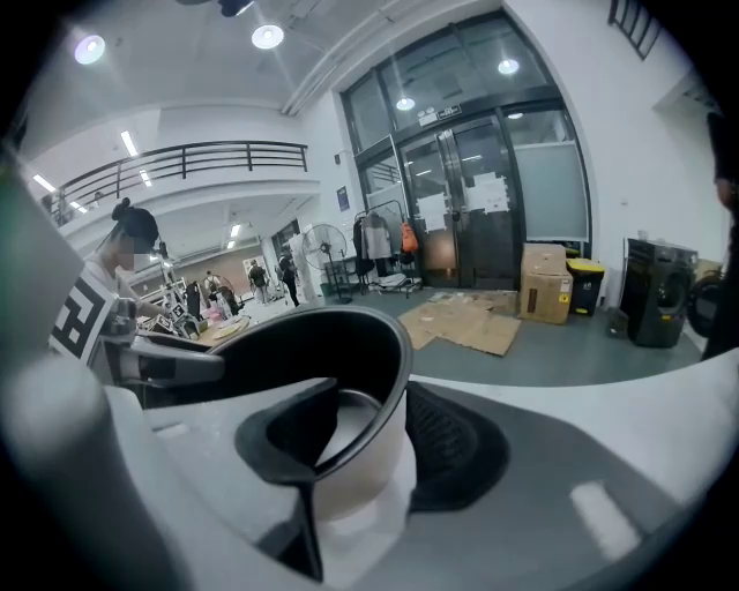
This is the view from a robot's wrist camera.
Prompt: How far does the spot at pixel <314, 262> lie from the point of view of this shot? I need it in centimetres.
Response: Around 370.9 centimetres.

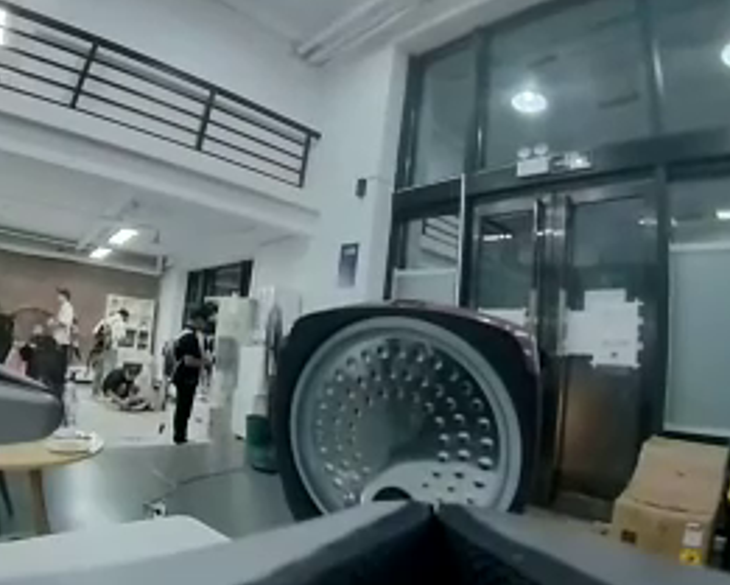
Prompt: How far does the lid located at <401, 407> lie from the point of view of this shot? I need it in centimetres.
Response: Around 37.6 centimetres.

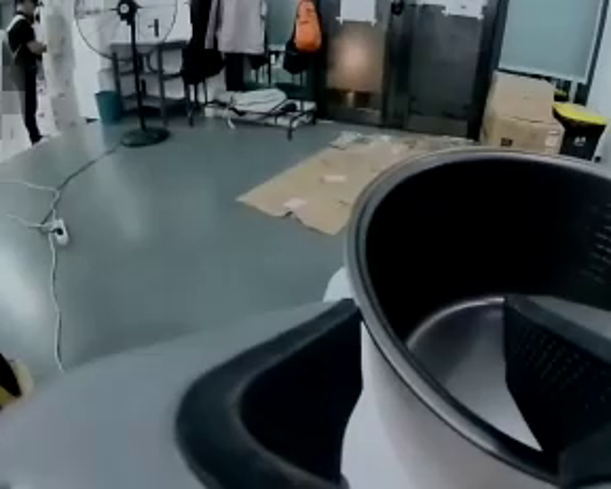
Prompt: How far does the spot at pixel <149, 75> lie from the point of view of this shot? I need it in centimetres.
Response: Around 281.9 centimetres.

